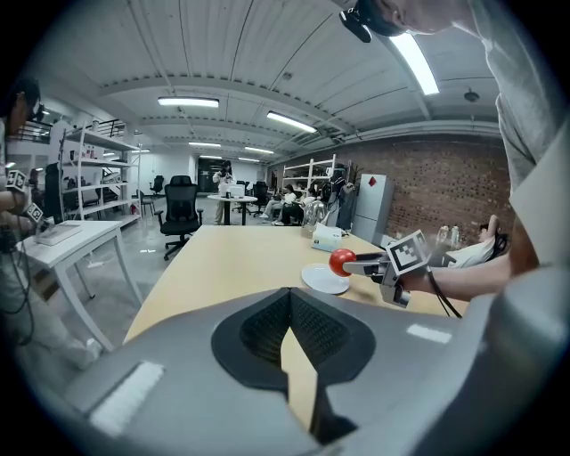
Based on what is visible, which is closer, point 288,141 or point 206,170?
point 288,141

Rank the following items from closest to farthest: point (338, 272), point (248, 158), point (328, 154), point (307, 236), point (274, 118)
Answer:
point (338, 272)
point (307, 236)
point (274, 118)
point (328, 154)
point (248, 158)

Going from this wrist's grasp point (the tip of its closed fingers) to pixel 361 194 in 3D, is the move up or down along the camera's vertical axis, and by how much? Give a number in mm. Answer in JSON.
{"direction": "up", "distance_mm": 683}

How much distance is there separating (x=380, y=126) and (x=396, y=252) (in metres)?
3.680

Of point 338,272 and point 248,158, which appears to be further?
point 248,158

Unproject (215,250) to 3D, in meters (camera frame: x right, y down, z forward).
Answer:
(-0.277, 0.094, 0.481)

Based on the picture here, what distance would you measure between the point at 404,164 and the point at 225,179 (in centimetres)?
369.7

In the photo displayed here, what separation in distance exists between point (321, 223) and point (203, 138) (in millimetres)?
5821

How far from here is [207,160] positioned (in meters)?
4.893

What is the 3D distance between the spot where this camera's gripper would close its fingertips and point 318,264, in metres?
0.382

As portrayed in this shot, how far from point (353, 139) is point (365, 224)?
2.121 metres

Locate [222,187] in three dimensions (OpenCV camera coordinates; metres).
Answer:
(-1.185, -0.707, 2.253)

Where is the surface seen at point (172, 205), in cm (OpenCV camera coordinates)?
(-165.3, -30.3, 157.6)

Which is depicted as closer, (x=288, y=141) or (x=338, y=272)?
(x=338, y=272)

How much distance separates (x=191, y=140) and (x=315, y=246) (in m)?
6.123

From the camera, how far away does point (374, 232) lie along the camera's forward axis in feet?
7.451

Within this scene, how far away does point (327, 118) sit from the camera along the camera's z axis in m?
2.424

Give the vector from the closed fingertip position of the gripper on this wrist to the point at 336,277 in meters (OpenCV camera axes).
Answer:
(0.146, 0.109, 0.287)

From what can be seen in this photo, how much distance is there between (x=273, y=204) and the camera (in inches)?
137.25

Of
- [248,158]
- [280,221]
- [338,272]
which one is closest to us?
[338,272]

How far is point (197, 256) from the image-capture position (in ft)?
1.368

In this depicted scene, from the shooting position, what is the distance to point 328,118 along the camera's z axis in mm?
2431

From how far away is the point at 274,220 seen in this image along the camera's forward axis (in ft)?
12.212

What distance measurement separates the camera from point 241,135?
4.041m

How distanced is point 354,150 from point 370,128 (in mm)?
687

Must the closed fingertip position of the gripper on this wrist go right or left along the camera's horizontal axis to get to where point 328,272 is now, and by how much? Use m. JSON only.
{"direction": "right", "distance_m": 0.125}

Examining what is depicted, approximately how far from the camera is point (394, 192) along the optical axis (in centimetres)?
229.5
